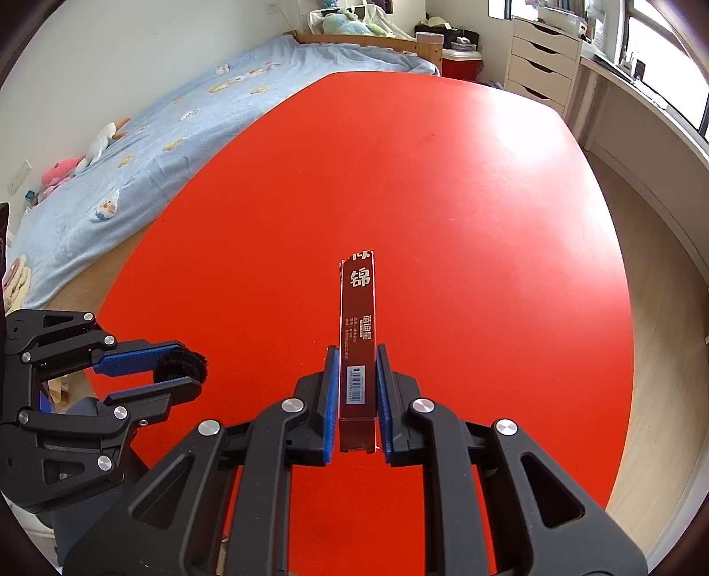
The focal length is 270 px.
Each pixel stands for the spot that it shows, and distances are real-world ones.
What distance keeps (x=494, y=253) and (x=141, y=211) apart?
67.1cm

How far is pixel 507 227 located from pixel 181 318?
0.957ft

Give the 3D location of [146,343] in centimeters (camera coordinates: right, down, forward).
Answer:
(-11.8, 3.2, 12.1)

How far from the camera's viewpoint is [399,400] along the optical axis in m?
0.09

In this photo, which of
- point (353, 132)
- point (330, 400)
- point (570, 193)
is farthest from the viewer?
point (353, 132)

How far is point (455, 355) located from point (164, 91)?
5.869 ft

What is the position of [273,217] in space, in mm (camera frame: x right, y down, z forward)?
(-75, -65, 243)

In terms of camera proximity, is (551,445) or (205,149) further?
(205,149)

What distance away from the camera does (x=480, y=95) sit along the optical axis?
0.37 m

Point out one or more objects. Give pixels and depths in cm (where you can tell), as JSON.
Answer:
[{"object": "slim dark-red carton", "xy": [358, 337], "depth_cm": 11.6}, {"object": "hair tie", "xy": [181, 365]}]

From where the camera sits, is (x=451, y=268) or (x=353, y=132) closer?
(x=451, y=268)

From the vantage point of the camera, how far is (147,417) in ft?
0.30

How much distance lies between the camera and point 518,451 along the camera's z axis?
0.178ft

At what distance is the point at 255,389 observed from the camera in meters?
0.16

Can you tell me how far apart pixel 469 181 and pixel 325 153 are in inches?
6.46

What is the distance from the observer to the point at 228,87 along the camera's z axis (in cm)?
81.7

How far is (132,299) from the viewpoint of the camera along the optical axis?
216 millimetres

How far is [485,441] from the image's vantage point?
0.221 feet
